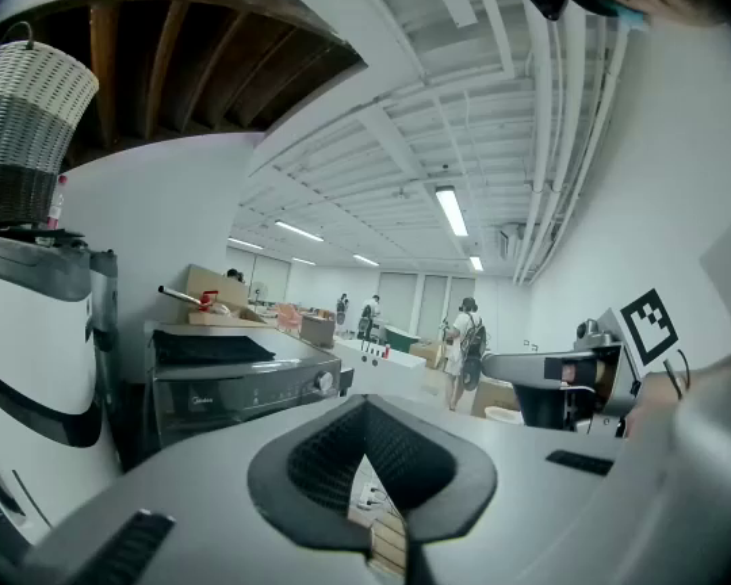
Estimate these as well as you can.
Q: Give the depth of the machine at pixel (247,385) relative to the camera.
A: About 0.44 metres.
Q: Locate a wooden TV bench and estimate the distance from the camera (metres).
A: This image doesn't seem to have a wooden TV bench in it.
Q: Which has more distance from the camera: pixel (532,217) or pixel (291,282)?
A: Pixel (291,282), it's more distant.
